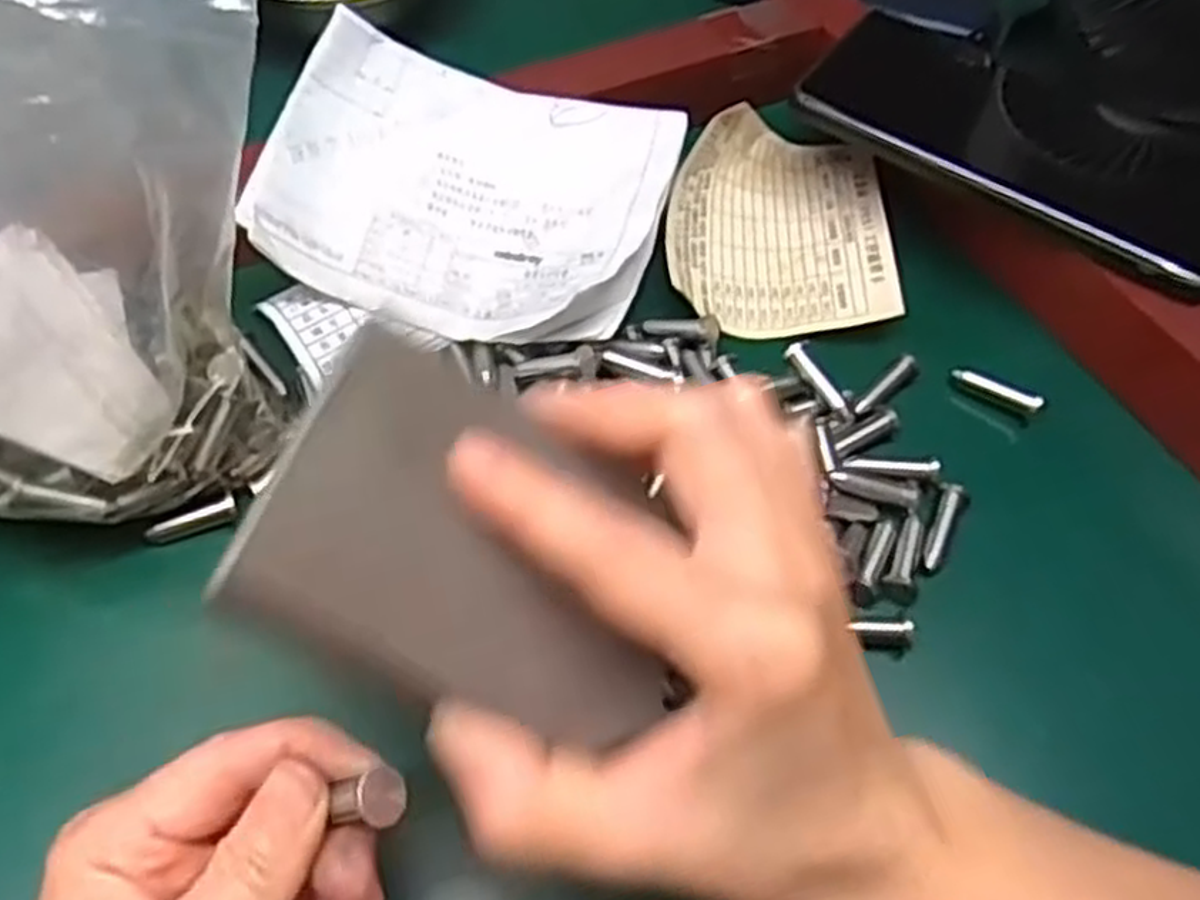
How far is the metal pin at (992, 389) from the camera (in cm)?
36.7
